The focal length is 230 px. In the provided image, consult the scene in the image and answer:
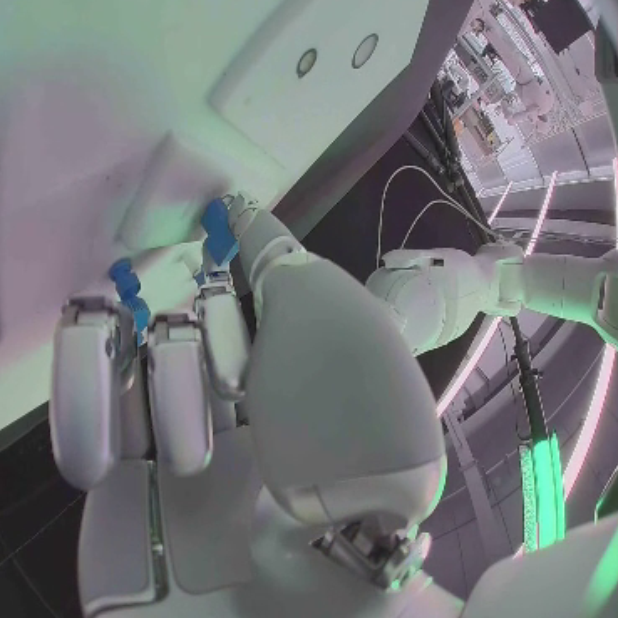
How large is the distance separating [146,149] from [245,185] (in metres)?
0.08

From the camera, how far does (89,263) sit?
0.07 meters

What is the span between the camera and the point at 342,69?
10.6 cm

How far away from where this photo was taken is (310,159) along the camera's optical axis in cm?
20.1

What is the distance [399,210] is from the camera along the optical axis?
0.64 meters

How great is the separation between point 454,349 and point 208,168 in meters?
1.49

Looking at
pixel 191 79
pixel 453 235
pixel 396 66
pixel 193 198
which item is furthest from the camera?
pixel 453 235

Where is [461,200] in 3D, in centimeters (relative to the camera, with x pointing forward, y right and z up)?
(59.4, 48.4, 25.7)

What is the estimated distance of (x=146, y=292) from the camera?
0.15 meters

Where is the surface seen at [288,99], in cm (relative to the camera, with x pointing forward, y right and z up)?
(9.8, -0.8, 8.7)

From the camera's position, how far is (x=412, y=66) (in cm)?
18.7

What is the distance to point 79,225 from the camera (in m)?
0.06

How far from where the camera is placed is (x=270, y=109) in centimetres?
9.4

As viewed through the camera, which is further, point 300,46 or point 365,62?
point 365,62

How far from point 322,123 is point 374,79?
0.198ft

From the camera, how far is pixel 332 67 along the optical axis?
9.8cm

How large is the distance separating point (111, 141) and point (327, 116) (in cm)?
14.9

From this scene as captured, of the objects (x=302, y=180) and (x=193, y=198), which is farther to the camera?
(x=302, y=180)

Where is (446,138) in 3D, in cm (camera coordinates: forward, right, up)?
(52.8, 41.7, 38.3)

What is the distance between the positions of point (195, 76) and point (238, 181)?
0.07m

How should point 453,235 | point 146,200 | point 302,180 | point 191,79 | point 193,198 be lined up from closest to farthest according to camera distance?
1. point 191,79
2. point 146,200
3. point 193,198
4. point 302,180
5. point 453,235

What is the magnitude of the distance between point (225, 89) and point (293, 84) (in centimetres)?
4.1

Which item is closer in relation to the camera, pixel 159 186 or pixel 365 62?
pixel 159 186
